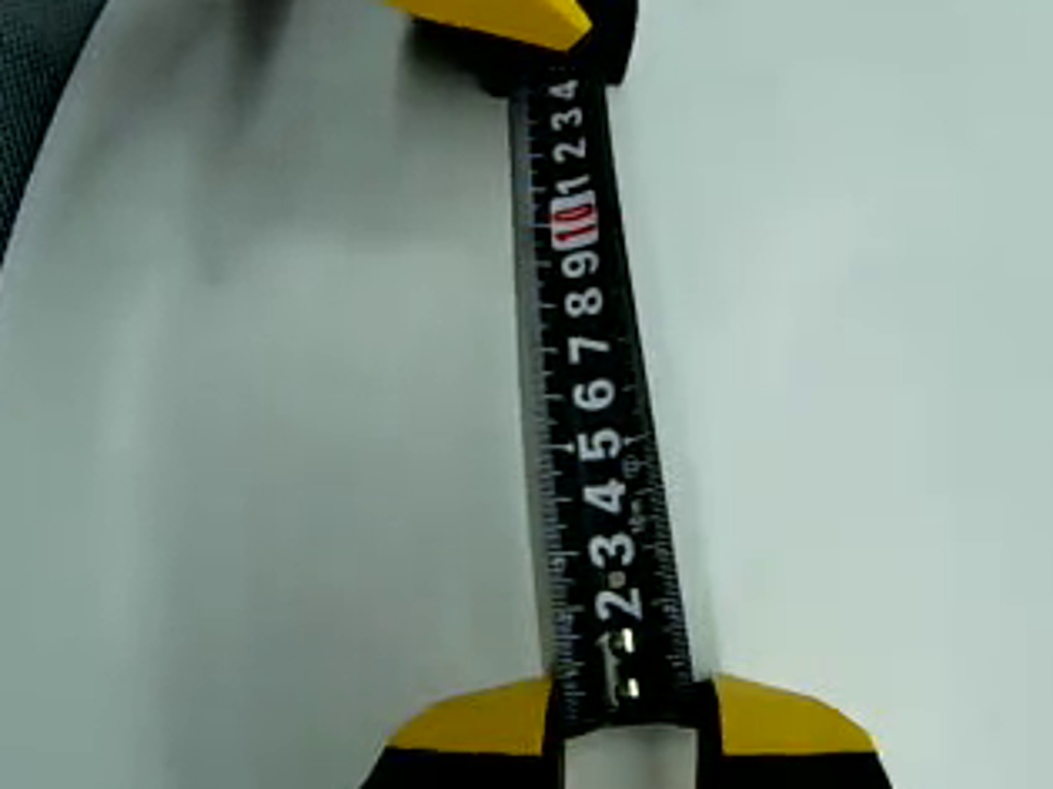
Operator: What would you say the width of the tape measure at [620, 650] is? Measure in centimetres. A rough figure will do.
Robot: 2 centimetres wide.
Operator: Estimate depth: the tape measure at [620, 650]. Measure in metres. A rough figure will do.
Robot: I'd estimate 0.11 metres.
